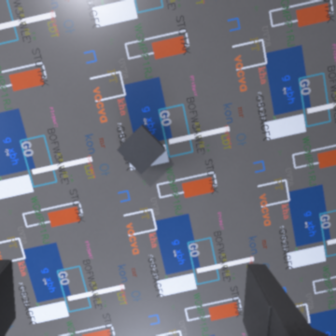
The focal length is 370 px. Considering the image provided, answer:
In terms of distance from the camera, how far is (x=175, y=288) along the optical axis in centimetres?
47.5

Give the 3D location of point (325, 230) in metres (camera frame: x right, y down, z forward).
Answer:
(0.200, 0.079, 0.470)

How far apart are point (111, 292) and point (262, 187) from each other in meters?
0.236

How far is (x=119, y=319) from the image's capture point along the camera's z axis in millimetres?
479

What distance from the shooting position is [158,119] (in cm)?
43.9

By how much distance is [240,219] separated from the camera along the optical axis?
0.463m

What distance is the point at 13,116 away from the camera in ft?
1.415

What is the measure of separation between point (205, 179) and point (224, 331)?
20.8 cm

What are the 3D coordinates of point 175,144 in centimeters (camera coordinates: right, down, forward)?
(1.0, -2.9, 44.4)

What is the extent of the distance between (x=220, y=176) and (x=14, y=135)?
25.5 centimetres

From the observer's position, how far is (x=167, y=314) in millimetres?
480

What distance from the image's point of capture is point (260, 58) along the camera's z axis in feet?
1.417

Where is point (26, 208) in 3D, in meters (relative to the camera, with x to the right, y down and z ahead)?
(-0.175, 0.050, 0.450)

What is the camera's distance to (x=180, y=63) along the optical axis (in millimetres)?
429

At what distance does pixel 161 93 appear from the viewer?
434 millimetres
